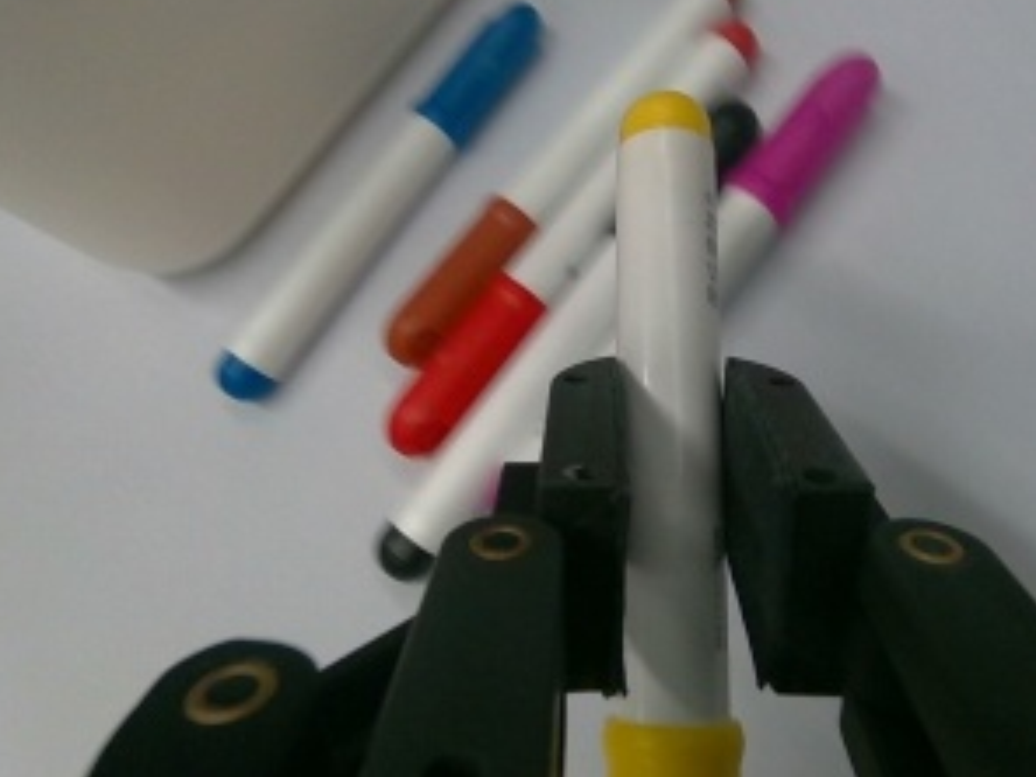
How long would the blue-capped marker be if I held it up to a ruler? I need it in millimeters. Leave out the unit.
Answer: 135
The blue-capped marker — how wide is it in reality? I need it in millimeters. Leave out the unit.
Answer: 15
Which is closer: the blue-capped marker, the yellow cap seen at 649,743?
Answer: yellow cap
